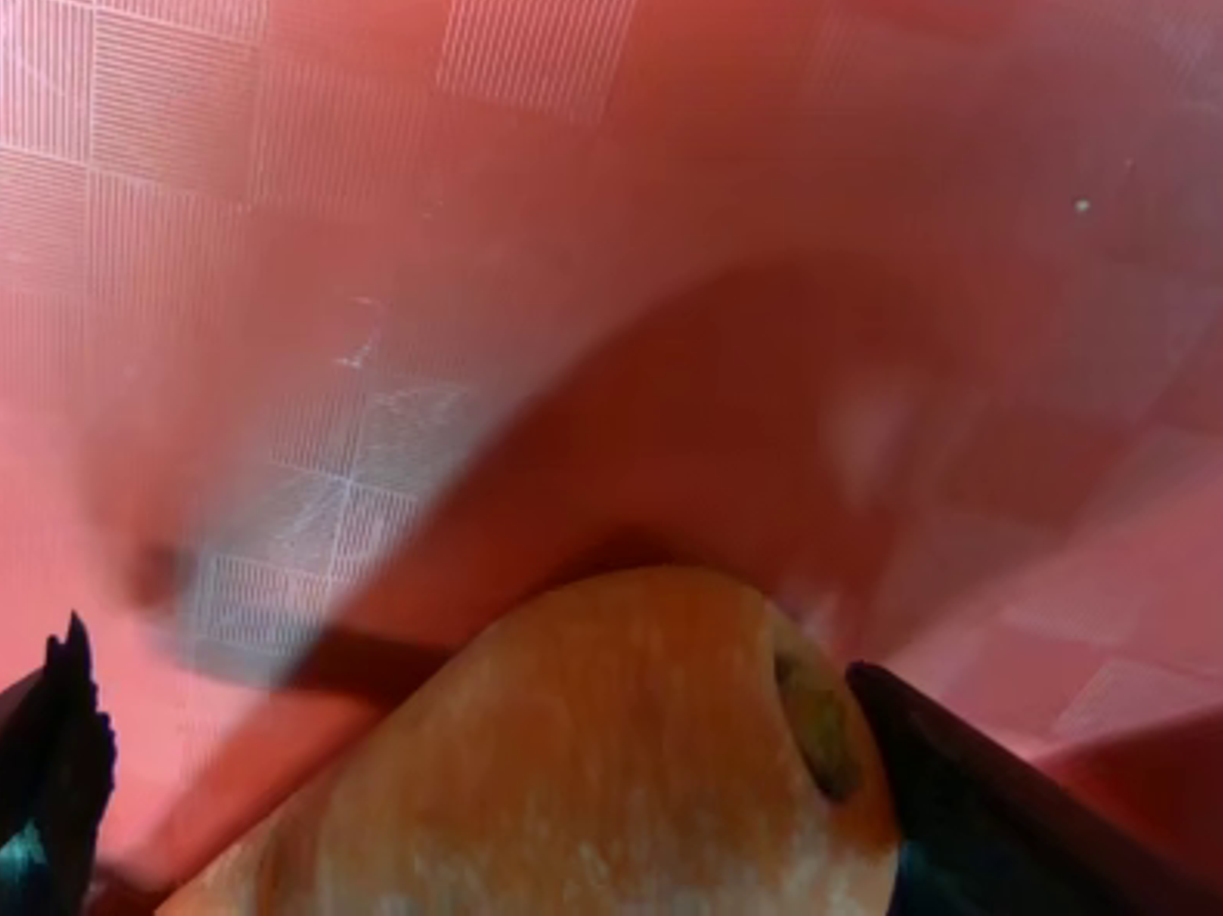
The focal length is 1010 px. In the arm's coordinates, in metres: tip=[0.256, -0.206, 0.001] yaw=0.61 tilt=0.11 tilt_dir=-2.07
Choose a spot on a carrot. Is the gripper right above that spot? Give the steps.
Carrot: at (558, 762)
Spot straight below the gripper: (469, 646)
Error right in the picture ≈ 0.010 m
Error up in the picture ≈ 0.014 m, after correcting for the viewing angle (in raw pixels, the point is below the landing spot)
Picture right, in the arm's axes = (cos(yaw), sin(yaw)) = (cos(0.61), sin(0.61)) = (0.820, 0.573)
Picture up, in the arm's axes = (-sin(yaw), cos(yaw)) = (-0.573, 0.820)
Move = error right · picture right + error up · picture up = 0.010 · (0.820, 0.573) + 0.014 · (-0.573, 0.820) = (0.000, 0.017) m
Target = tip + move = (0.256, -0.206) + (0.000, 0.017) = (0.256, -0.189) m
Distance to move = √(0.000² + 0.017²) = 0.017 m
Lined up (within 0.02 m)? 0.017 < 0.02, so yes
